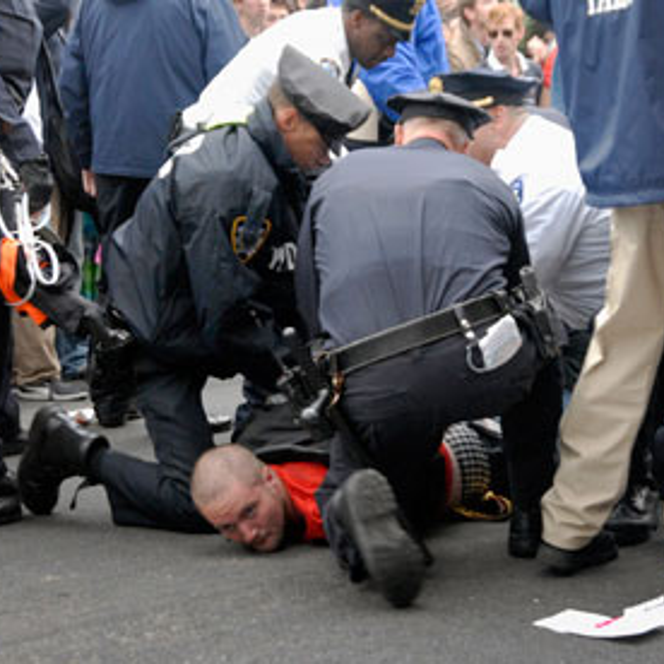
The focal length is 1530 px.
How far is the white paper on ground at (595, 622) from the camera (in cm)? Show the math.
Edges: (538, 619), (653, 631)
True span ≈ 23.7 cm
Apparent span = √((653 − 538)² + (631 − 619)²) = 116 px
Distance = focal length × true span ÷ apparent span = 1530 × 23.7 ÷ 116 = 312.6 cm
